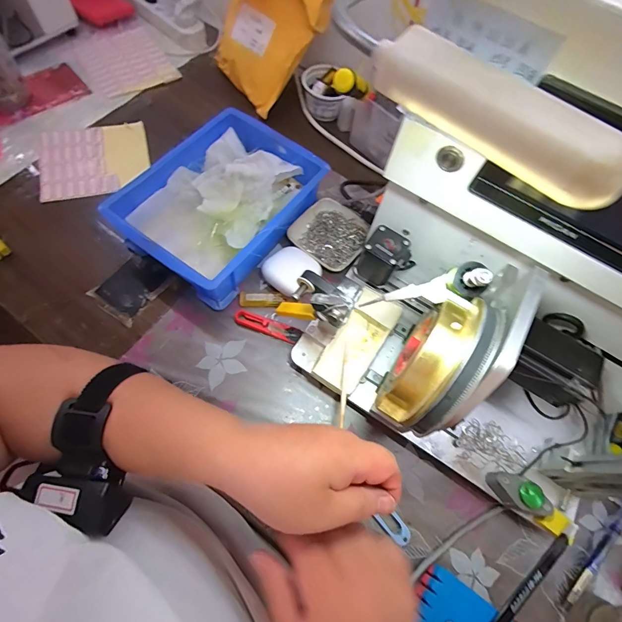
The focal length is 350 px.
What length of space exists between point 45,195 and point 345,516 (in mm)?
587

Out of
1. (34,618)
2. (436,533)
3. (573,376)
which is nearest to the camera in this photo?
(34,618)

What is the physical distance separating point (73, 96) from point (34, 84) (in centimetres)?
7.5

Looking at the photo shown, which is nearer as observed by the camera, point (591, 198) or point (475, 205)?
point (591, 198)

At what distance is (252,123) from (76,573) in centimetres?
51.4

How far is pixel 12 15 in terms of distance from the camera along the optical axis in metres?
0.645

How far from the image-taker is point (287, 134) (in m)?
0.639

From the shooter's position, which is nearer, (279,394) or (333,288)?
(333,288)

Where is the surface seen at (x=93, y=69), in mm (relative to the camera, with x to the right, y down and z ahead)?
(-421, -468, 683)

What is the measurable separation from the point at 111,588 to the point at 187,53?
2.721ft

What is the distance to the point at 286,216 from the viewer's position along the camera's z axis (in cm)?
45.9

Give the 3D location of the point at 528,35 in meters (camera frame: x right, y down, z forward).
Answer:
(0.115, -0.146, 0.187)

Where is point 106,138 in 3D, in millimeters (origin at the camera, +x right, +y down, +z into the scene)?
(-335, -283, 579)

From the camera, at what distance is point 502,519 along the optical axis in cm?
38.5

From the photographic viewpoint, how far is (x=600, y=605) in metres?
0.358

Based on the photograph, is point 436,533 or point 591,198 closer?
point 591,198

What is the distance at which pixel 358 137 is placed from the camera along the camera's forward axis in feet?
1.977

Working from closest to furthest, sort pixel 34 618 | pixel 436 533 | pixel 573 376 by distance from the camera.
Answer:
1. pixel 34 618
2. pixel 573 376
3. pixel 436 533

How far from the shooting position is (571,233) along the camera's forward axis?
0.820ft

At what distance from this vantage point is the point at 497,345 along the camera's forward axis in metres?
0.238

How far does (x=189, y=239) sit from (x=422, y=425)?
37.6 cm

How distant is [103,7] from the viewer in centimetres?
69.7

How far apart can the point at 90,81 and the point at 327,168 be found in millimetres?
554
